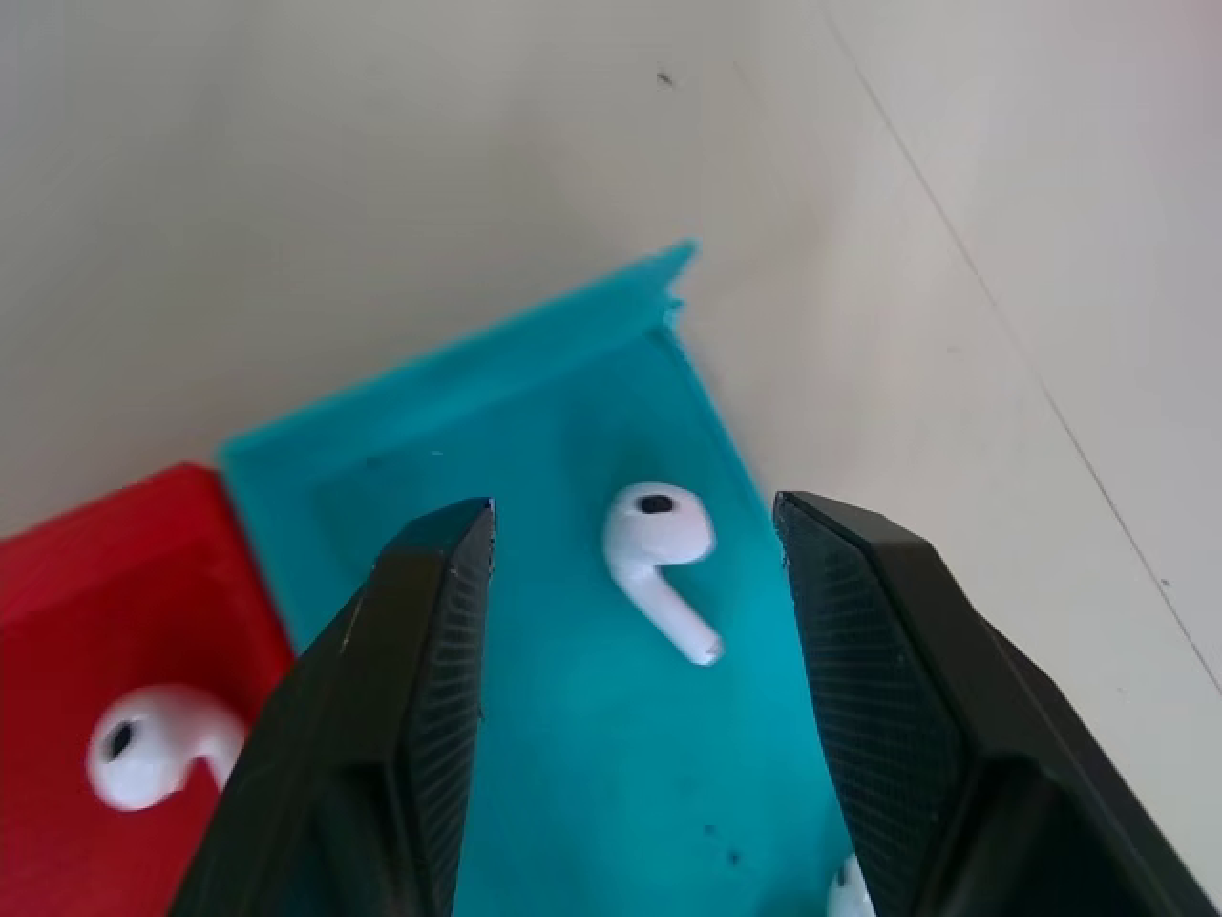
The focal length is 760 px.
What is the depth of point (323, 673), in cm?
6.5
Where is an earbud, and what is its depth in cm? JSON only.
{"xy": [155, 730], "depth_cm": 10.9}
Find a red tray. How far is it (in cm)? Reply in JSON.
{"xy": [134, 591], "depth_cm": 12.3}
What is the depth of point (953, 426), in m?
0.154
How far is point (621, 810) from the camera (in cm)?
12.3
